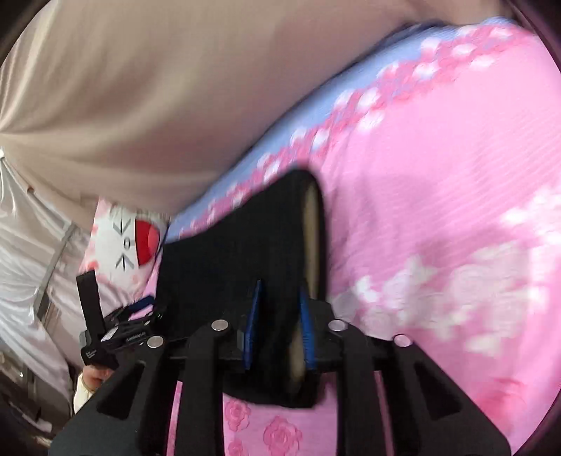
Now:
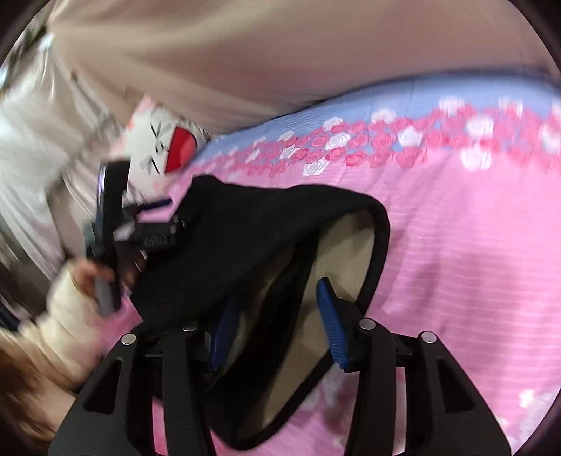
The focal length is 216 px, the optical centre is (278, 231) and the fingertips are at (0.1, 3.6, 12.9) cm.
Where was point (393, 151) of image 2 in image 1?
[312, 152]
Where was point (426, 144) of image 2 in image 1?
[332, 135]
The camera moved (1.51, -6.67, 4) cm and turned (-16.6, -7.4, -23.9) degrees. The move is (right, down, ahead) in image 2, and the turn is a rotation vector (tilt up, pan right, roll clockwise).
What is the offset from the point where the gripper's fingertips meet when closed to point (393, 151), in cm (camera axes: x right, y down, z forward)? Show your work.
Same point in image 1: (312, 152)
Lens distortion: too large to triangulate
Depth by eye ≈ 21.6 cm
Right of the camera ≈ 13.5 cm
Down from the camera ≈ -9.5 cm
From the fingertips = (right, down, depth) − fingertips = (13.5, -9.5, 21.6) − (0.1, 3.6, 12.9) = (13.4, -13.1, 8.7) cm
Between the fingers? no
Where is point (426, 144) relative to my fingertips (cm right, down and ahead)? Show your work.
Same point in image 1: (332, 135)
Lens distortion: too large to triangulate
Depth by eye ≈ 18.7 cm
Right of the camera ≈ 16.7 cm
Down from the camera ≈ -9.9 cm
From the fingertips = (right, down, depth) − fingertips = (16.7, -9.9, 18.7) − (0.1, 3.6, 12.9) = (16.6, -13.5, 5.8) cm
Between the fingers? no
